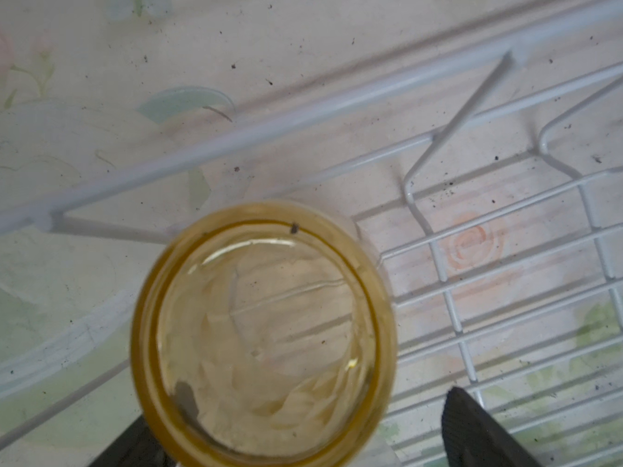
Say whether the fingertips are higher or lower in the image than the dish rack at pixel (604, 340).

lower

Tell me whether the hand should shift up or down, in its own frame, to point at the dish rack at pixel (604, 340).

down

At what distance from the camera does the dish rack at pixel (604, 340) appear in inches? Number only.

7.2

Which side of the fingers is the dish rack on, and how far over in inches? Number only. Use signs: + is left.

-6.7

